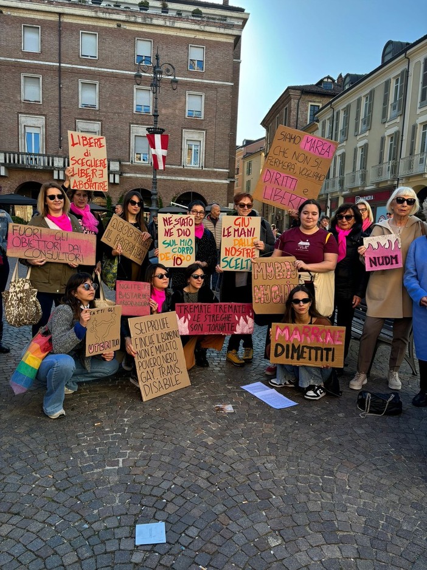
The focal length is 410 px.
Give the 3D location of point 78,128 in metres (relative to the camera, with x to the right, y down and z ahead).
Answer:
(-9.25, -10.71, 28.06)

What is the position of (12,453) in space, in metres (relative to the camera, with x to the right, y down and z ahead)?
(-1.56, 1.31, 3.19)

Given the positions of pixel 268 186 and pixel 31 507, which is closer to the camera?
pixel 31 507

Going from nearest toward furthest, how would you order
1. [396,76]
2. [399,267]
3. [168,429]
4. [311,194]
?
[168,429] → [399,267] → [311,194] → [396,76]

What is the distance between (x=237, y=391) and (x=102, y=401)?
1436mm

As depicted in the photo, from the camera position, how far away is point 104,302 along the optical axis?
4246mm

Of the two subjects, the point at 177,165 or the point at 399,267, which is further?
the point at 177,165

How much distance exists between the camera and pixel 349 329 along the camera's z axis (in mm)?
5254

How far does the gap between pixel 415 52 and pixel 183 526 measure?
28229mm

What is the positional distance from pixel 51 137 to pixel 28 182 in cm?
347

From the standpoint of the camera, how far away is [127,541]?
2369mm

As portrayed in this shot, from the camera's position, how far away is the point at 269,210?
5175 centimetres

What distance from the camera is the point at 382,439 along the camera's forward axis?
3.61 meters

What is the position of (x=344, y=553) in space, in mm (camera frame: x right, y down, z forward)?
(742, 1517, 2324)

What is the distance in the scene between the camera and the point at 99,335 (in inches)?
153

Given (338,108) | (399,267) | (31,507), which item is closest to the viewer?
(31,507)

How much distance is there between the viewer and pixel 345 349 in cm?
518

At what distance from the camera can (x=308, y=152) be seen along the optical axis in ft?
17.1

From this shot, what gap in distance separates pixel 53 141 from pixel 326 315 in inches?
1111

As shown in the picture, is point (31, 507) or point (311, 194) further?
point (311, 194)

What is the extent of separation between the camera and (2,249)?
5289mm

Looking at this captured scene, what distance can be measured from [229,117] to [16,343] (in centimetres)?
2750

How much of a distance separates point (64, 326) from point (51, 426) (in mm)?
881
